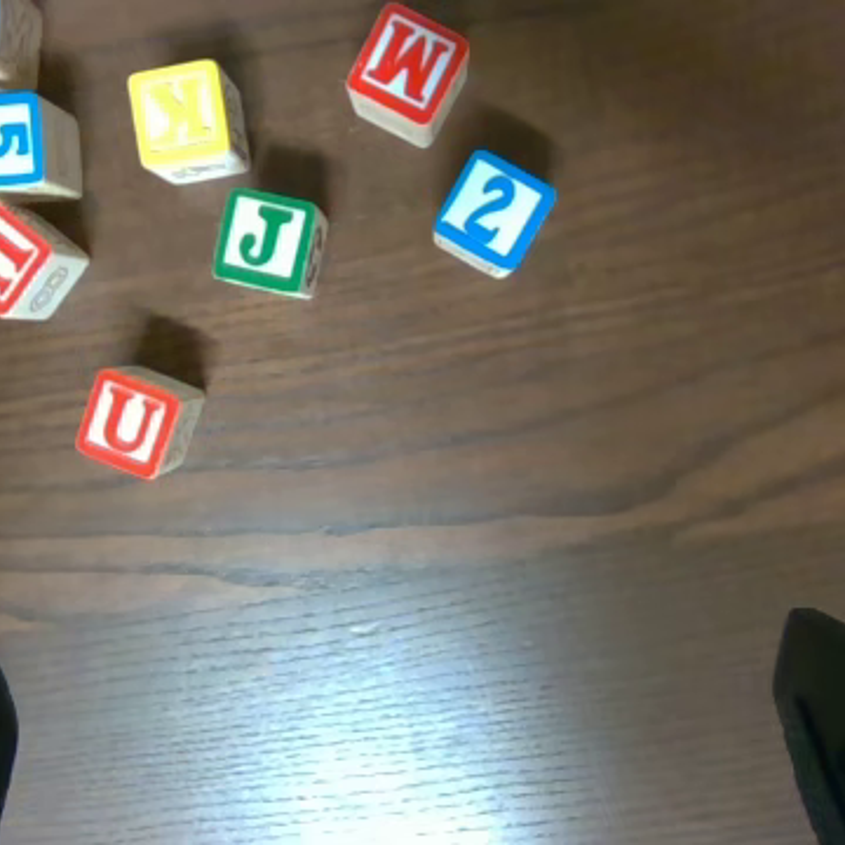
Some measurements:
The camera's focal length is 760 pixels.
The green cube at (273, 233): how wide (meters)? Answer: 0.033 m
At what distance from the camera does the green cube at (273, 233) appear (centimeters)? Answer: 24.7 cm
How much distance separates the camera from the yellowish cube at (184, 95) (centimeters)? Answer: 24.5 cm
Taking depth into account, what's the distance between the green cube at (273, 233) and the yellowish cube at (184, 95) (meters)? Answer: 0.053 m
